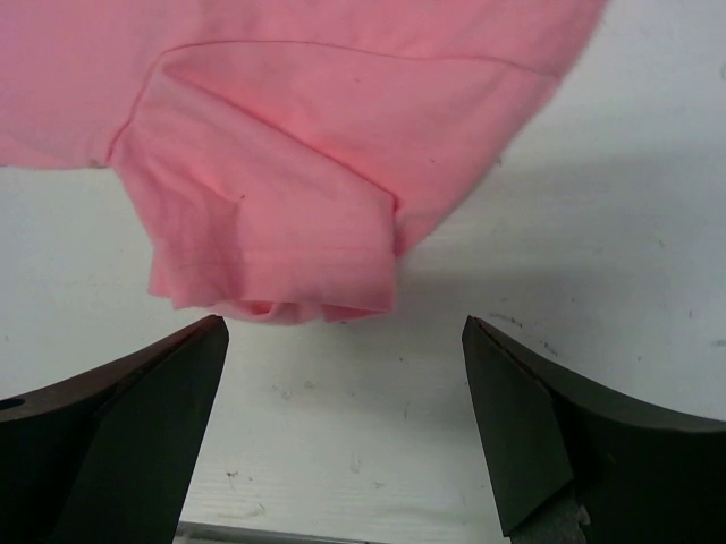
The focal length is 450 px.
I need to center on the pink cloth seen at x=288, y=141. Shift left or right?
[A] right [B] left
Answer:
[B] left
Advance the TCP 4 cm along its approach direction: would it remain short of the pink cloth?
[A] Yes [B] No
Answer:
[A] Yes
